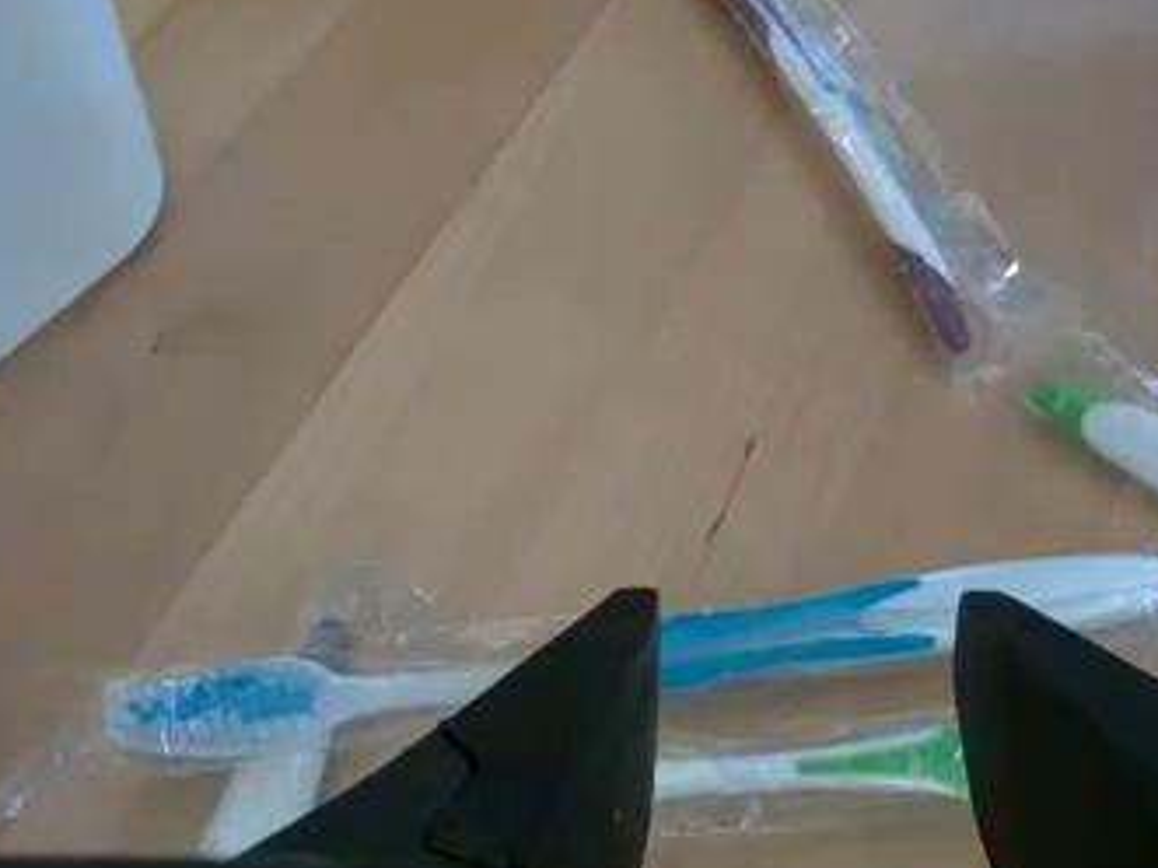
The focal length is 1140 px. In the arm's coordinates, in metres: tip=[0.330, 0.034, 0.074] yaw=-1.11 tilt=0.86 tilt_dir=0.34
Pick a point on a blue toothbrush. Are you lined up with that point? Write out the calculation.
Blue toothbrush: at (760, 631)
Where the gripper would land, going straight down: (695, 804)
Error right in the image ≈ 0.009 m
Error up in the image ≈ 0.025 m
Image right, in the arm's axes = (cos(yaw), sin(yaw)) = (cos(-1.11), sin(-1.11)) = (0.445, -0.896)
Image up, in the arm's axes = (-sin(yaw), cos(yaw)) = (0.896, 0.445)
Move = error right * image right + error up * image up = 0.009 * (0.445, -0.896) + 0.025 * (0.896, 0.445) = (0.026, 0.003) m
Target = tip + move = (0.330, 0.034) + (0.026, 0.003) = (0.356, 0.037) m
Distance to move = sqrt(0.026^2 + 0.003^2) = 0.026 m
Lined up (within 0.02 m)? 0.026 >= 0.02, so no
